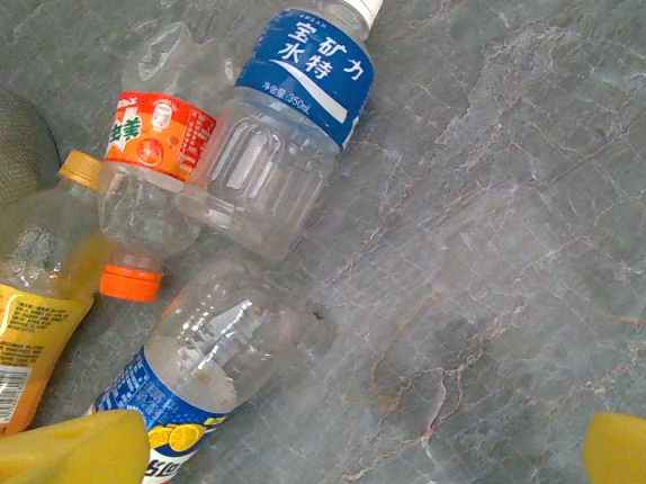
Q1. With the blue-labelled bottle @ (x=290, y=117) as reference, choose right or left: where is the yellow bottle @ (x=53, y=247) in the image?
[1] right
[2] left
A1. [2] left

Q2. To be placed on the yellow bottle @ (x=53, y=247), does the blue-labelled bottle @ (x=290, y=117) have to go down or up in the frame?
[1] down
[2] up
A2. [1] down

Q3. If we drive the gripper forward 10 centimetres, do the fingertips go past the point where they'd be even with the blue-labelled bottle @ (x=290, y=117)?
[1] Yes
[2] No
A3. [2] No

